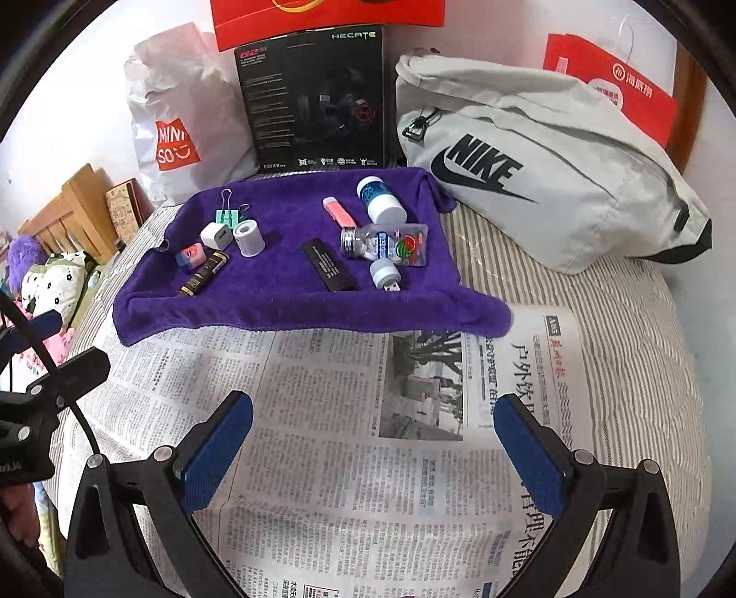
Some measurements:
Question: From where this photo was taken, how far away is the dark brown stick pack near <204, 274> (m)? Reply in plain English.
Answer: The depth of the dark brown stick pack near <204, 274> is 0.262 metres.

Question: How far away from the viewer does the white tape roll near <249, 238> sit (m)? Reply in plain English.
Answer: The white tape roll near <249, 238> is at a depth of 0.270 metres.

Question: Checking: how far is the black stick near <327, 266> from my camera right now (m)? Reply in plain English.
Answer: The z-distance from the camera to the black stick near <327, 266> is 0.256 metres.

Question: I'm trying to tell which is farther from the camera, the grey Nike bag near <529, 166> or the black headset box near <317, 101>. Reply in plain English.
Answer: Of the grey Nike bag near <529, 166> and the black headset box near <317, 101>, the one farther from the camera is the black headset box.

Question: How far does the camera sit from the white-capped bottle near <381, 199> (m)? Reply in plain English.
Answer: The depth at the white-capped bottle near <381, 199> is 0.278 metres.

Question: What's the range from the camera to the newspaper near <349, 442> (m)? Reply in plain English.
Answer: The z-distance from the camera to the newspaper near <349, 442> is 0.182 metres.

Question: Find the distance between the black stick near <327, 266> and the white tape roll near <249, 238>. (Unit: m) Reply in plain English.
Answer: The segment joining the black stick near <327, 266> and the white tape roll near <249, 238> has a length of 0.096 metres.

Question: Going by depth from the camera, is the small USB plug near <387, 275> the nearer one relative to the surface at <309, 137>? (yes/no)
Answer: yes

